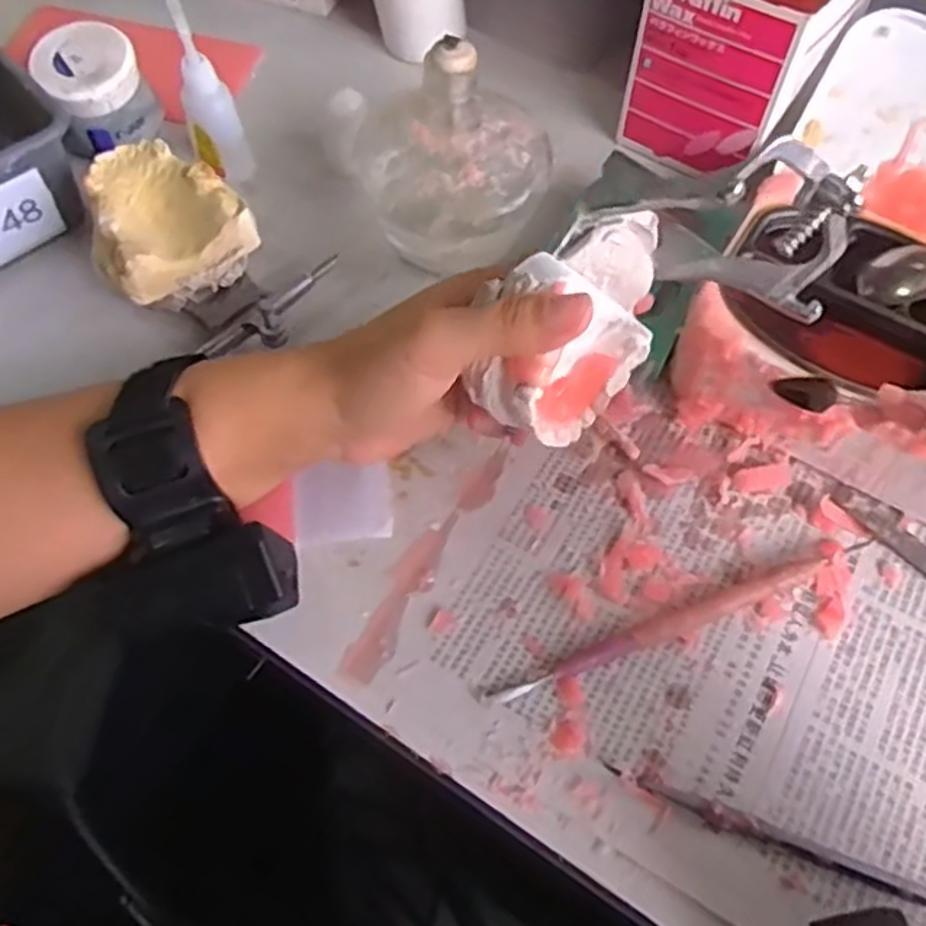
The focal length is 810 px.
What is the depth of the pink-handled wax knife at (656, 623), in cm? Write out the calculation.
Edges: (490, 704), (861, 541)
Physical span parallel to the image plane: about 16.1 cm
Span in pixels = sqrt((861 - 490)^2 + (704 - 541)^2) = 405 px
Distance = focal length * physical span / span in pixels = 810 * 16.1 / 405 = 32.2 cm
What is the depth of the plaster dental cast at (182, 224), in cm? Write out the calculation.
Edges: (92, 239), (261, 239)
Physical span parallel to the image plane: about 7.8 cm
Span in pixels = 261 - 92 = 169 px
Distance = focal length * physical span / span in pixels = 810 * 7.8 / 169 = 37.4 cm
